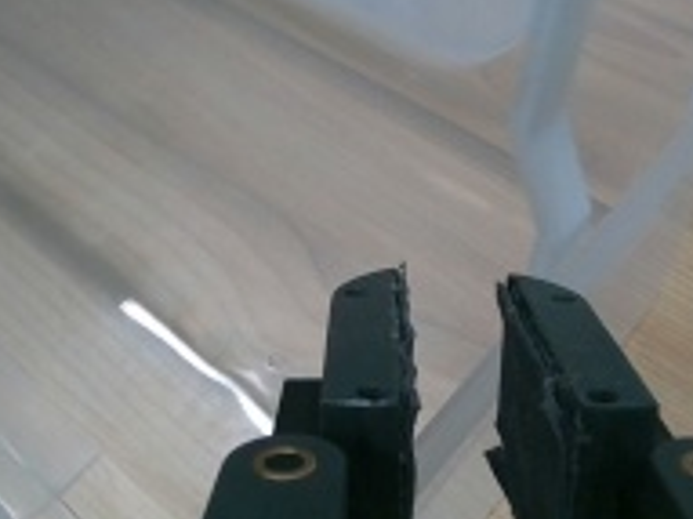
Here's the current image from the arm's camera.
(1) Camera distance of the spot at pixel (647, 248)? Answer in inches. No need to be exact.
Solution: 10 in
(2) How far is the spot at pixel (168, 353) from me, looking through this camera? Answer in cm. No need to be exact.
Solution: 24 cm
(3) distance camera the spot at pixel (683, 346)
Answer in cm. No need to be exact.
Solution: 22 cm
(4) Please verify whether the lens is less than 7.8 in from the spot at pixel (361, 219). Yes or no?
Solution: no
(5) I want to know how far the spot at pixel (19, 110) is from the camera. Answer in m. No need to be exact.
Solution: 0.31 m
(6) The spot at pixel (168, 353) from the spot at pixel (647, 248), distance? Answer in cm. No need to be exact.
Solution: 15 cm
